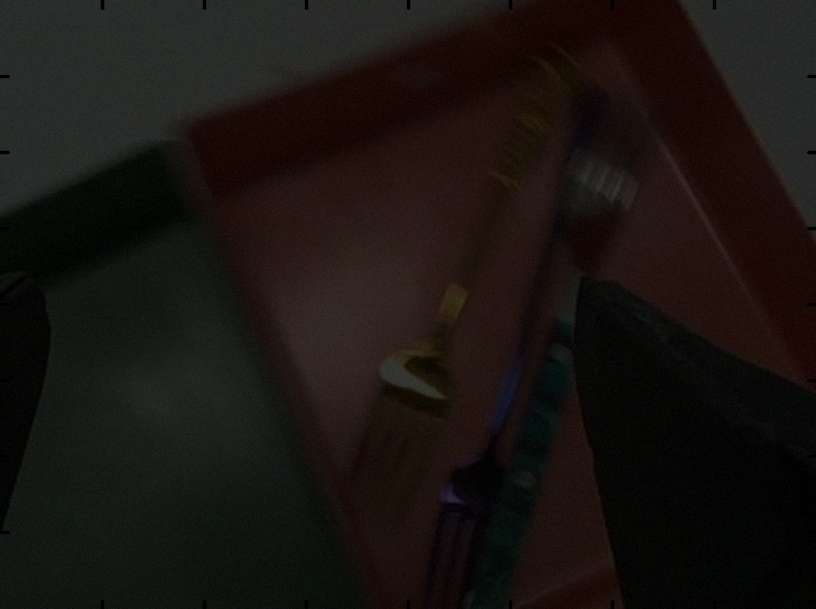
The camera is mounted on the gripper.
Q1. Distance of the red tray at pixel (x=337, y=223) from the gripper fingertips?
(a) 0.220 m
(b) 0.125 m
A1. a

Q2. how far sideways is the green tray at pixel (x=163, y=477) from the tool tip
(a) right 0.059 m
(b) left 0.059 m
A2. b

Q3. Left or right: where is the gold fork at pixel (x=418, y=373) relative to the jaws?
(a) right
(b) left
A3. a

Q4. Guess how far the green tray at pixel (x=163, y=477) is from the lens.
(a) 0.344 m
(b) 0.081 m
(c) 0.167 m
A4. a

